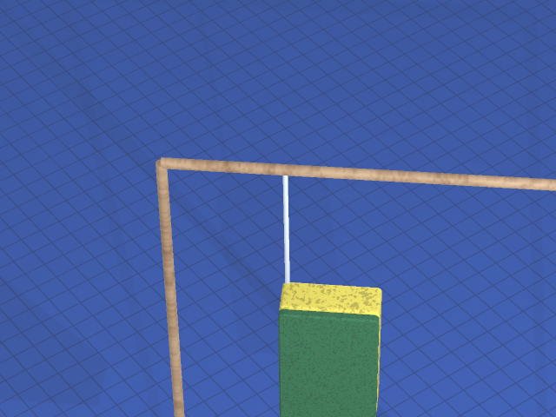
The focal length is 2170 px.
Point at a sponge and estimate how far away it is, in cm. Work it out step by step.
Location: (328, 350)
Opposite edges: (279, 349), (378, 352)
Size in pixels = √((378 - 279)² + (352 - 349)²) = 99 px
Physical size ≈ 5.9 cm
Depth = focal length · physical size / size in pixels = 2170 · 5.9 / 99 = 129.3 cm
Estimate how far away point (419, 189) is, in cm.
173.4
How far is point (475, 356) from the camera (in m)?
1.598
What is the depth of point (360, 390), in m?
1.286
